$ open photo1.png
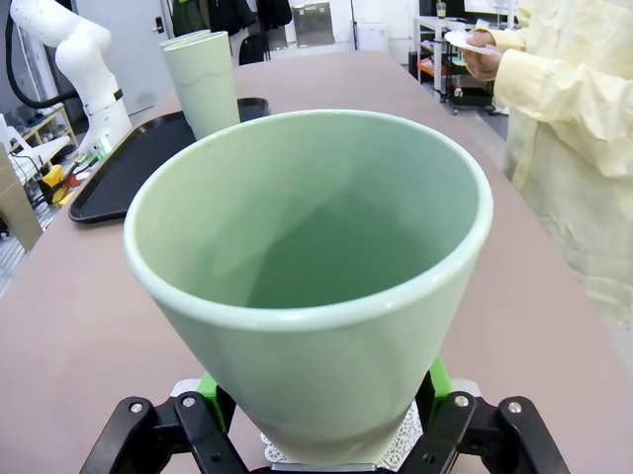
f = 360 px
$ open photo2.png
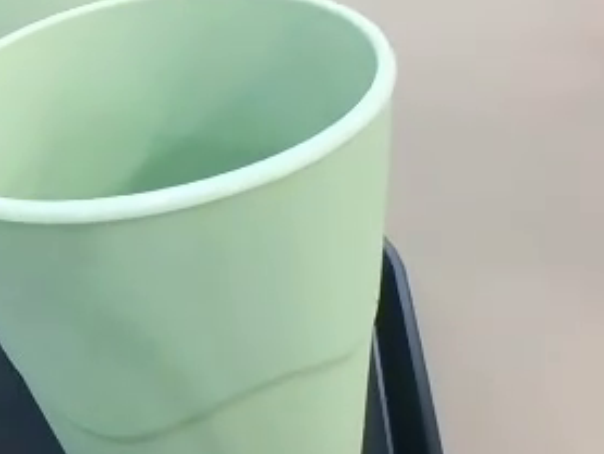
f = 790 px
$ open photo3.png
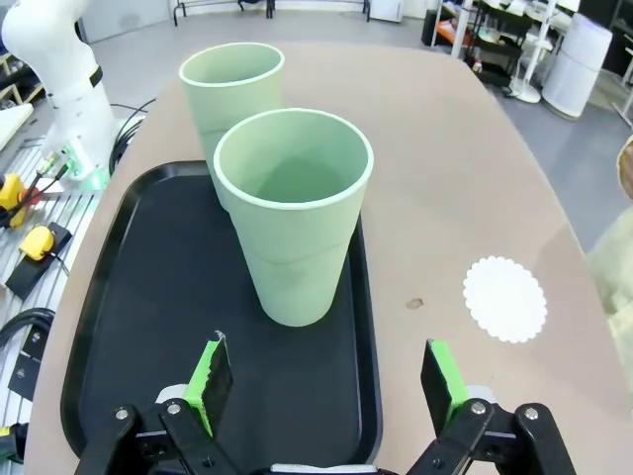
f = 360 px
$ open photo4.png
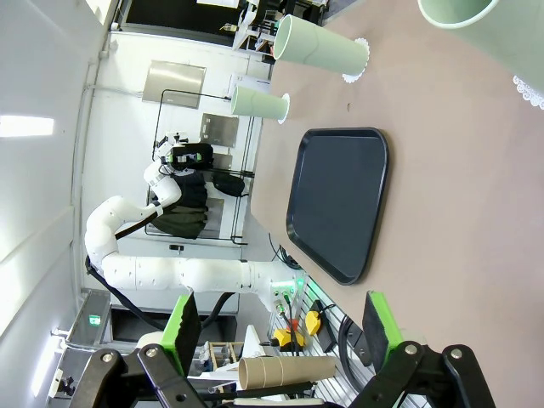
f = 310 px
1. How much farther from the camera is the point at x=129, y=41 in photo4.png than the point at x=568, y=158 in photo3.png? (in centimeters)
166
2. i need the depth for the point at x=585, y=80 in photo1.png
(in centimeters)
31
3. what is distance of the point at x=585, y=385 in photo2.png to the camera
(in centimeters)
28
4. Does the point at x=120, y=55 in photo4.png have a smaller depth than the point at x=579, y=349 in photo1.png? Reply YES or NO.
NO
